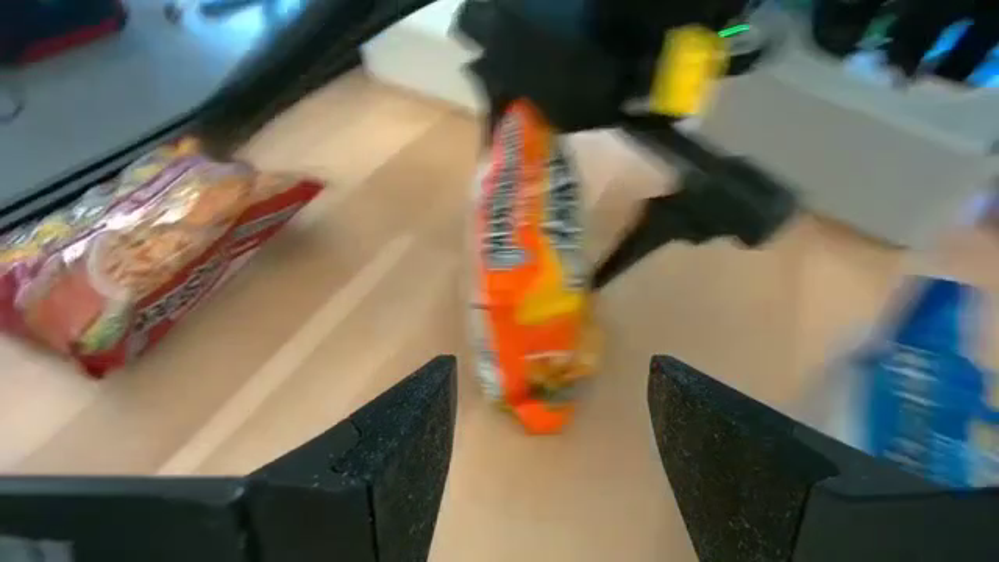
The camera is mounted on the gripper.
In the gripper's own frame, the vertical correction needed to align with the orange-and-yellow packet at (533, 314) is 1 inch down.
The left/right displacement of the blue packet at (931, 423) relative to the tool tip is 4 inches to the right.
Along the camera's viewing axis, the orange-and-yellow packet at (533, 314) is 8 inches out.
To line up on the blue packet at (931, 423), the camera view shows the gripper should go down.
